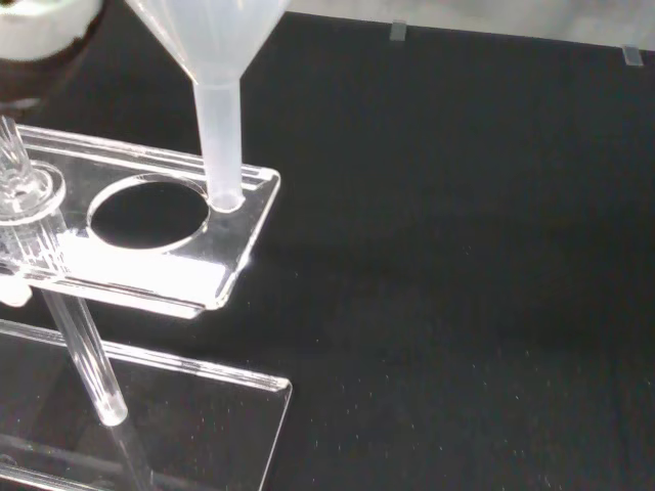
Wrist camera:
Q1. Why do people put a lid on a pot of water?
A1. A lid traps heat, so the water boils faster.

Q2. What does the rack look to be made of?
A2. Clear plastic

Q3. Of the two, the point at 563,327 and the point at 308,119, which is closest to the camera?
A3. The closer one is the point at 563,327.

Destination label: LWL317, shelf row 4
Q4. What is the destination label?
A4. LWL317

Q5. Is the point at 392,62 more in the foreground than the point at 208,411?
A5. No

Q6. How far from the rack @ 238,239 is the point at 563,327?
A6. About 11.6in, straight-line.

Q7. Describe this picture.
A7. A clear plastic rack with a round hole stands on a black surface, holding a translucent white funnel and another clear piece with a long tube.

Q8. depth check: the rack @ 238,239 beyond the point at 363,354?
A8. No

